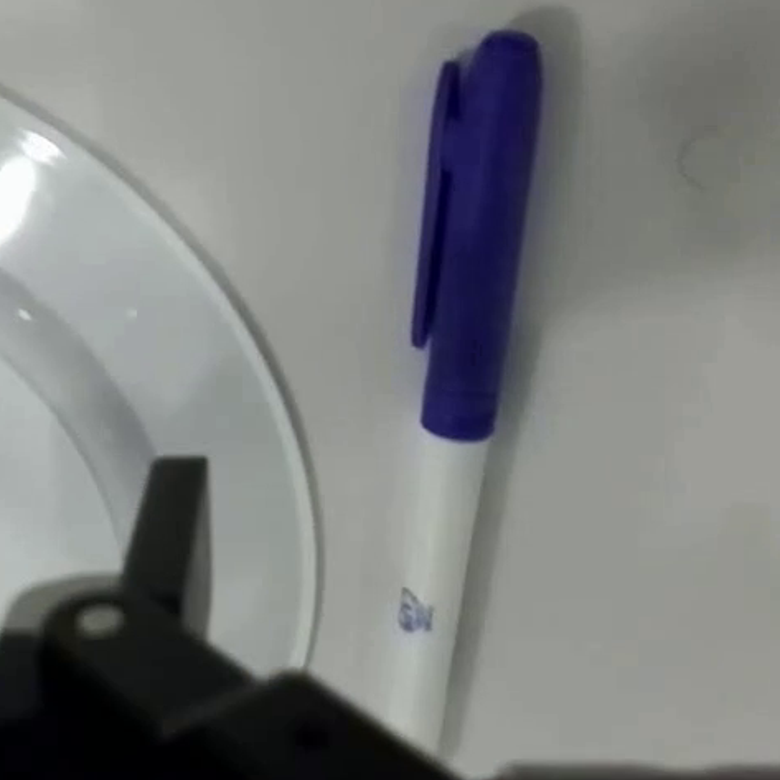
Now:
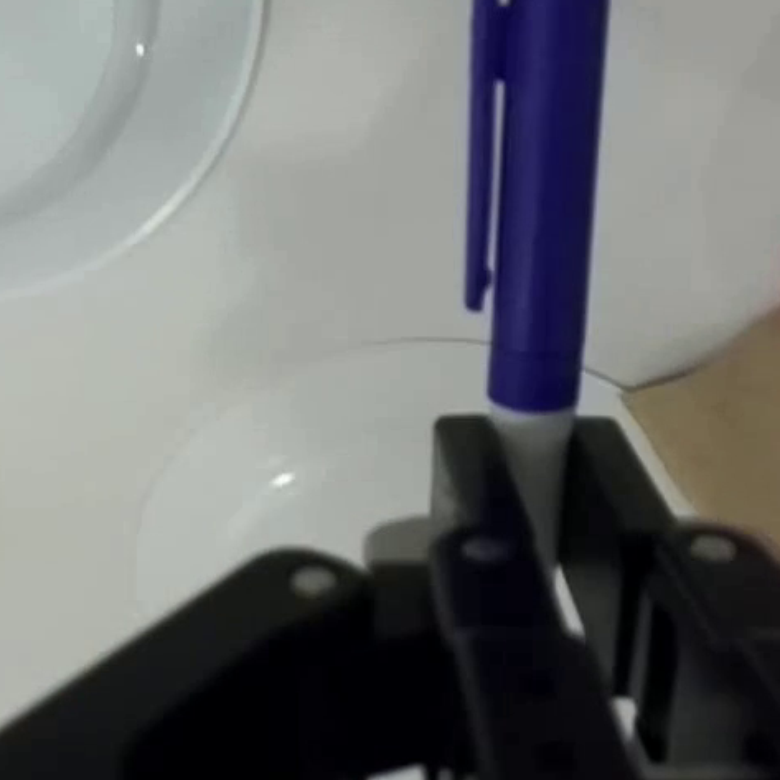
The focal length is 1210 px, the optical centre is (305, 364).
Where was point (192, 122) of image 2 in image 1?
[313, 651]
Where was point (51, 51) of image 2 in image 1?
hidden
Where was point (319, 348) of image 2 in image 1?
out of view
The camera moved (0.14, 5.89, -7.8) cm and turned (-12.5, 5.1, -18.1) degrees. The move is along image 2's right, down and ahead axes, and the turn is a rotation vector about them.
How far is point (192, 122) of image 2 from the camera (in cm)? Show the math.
In image 1: (313, 651)
Lens distortion: small
With the camera's turn undone = (313, 651) rotated by (12.5, -5.1, 18.1) degrees = (161, 359)
Parallax in y = 359 - 122 = 237 px
Pixels from centre = 359 - 364 = -5 px
Depth = (focal length * move down - pixels from centre * move ahead) / parallax = (1210 * 5.89 - (-5) * (-7.8)) / 237 = (7126.9 - 39) / 237 = 7087.9 / 237 = 29.9 cm
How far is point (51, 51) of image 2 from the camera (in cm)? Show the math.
In image 1: hidden, so can't triangulate
Estimated depth ≈ 29.2 cm
